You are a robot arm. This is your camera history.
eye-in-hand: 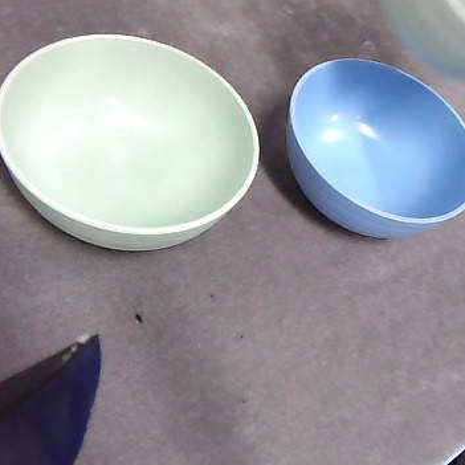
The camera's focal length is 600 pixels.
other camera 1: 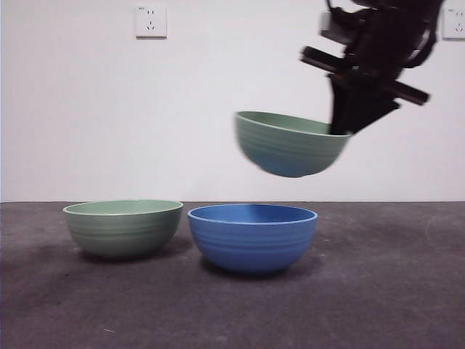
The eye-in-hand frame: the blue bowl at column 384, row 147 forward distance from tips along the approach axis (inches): 13.0
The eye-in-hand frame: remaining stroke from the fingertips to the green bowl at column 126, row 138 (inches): 10.2
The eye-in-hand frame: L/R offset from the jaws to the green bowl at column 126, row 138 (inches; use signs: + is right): -4.4
